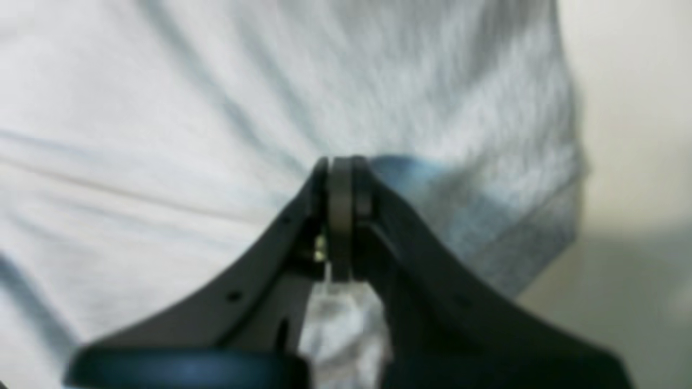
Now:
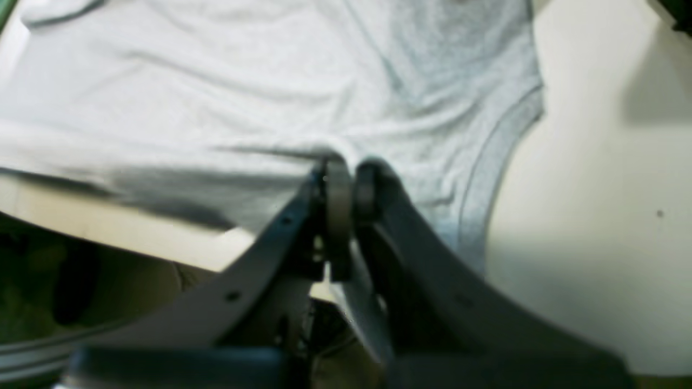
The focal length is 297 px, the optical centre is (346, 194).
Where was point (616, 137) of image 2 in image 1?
out of view
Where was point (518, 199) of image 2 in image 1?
out of view
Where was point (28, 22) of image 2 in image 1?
out of view
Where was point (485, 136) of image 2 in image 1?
hidden
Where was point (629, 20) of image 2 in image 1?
out of view
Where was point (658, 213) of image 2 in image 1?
out of view
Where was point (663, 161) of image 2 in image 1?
out of view
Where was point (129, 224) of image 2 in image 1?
out of view
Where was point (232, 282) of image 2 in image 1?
on the gripper
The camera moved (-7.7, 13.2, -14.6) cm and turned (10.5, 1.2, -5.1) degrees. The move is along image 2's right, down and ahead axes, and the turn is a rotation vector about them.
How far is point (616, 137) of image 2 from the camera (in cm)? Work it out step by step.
Same point in image 1: out of view, so can't triangulate
Estimated depth: about 24.9 cm
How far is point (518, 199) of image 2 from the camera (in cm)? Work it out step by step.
Same point in image 1: out of view, so can't triangulate
Estimated depth: about 25.5 cm
